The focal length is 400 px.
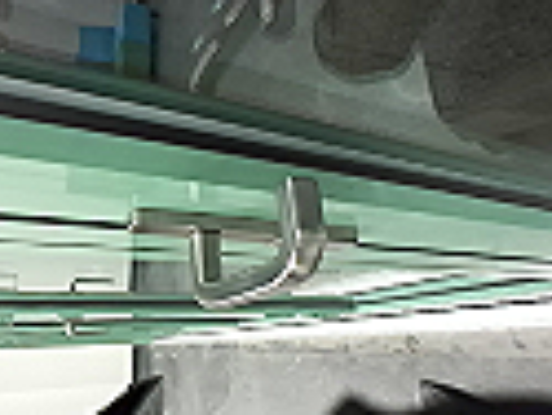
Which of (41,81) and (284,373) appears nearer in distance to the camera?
(41,81)

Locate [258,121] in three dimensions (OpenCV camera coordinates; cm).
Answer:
(-1.1, -5.1, 23.8)

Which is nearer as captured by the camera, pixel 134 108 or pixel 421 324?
pixel 134 108

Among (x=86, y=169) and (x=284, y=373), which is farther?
(x=284, y=373)

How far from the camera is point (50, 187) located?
21.4 cm

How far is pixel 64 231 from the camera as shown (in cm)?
28.6

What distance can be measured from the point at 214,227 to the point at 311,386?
5.755 ft

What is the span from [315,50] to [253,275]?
0.424 feet

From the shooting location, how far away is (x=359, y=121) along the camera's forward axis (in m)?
0.255

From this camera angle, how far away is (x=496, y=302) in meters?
1.181

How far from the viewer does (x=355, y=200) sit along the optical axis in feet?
0.940

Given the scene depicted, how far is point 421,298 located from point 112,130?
129.7 centimetres

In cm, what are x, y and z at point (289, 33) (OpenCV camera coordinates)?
(0.6, -7.9, 18.1)

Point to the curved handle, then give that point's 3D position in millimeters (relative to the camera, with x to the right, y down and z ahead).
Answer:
[302, 240], at (13, 17, 210)

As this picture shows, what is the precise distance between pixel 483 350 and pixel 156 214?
1222mm

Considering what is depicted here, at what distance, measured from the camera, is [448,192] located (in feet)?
1.165

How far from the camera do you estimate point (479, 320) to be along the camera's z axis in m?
1.225

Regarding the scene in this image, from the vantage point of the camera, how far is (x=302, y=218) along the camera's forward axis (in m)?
0.215
